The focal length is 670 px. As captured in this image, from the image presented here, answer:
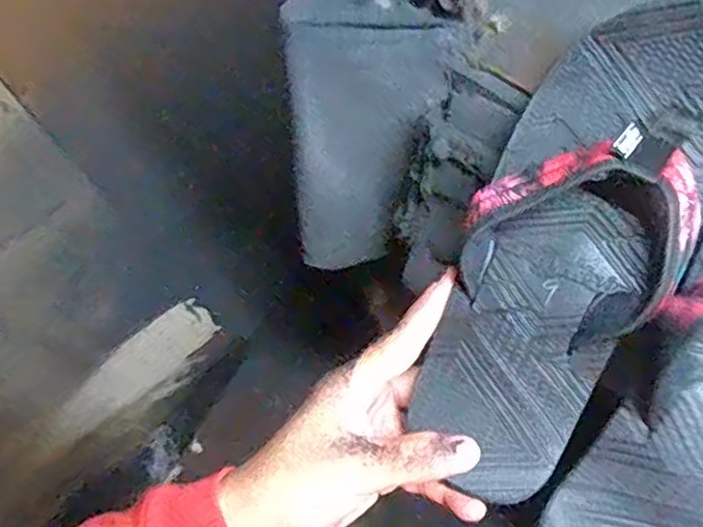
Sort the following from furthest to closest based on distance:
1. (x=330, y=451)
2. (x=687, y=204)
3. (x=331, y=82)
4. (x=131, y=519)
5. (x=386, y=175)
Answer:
1. (x=386, y=175)
2. (x=331, y=82)
3. (x=131, y=519)
4. (x=330, y=451)
5. (x=687, y=204)

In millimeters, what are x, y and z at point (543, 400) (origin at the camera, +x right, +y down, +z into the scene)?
(97, 69, 328)

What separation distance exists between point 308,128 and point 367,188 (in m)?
0.066

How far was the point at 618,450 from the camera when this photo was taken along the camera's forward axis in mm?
309

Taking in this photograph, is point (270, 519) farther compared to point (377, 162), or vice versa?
point (377, 162)

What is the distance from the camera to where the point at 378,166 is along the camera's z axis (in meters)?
0.503

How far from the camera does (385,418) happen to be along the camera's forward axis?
365mm

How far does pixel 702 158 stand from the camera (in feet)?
1.057

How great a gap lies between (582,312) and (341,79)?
232 mm

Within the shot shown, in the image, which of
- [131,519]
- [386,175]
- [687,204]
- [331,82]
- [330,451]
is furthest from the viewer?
[386,175]

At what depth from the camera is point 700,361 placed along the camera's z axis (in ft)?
0.960

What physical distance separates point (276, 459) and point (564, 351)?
0.152 meters

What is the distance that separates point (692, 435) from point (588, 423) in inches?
1.94

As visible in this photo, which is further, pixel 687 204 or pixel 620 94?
pixel 620 94

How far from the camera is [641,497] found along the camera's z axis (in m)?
0.304

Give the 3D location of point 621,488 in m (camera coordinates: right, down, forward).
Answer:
(0.130, 0.109, 0.307)

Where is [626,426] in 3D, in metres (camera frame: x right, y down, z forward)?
(0.132, 0.078, 0.307)

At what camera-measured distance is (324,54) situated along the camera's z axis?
0.446 m

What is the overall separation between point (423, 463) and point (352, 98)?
0.846 ft

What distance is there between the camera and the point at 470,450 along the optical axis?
1.062 feet

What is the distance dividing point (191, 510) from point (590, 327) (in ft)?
0.741

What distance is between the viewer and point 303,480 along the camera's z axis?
0.324 m

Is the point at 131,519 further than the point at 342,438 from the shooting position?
Yes
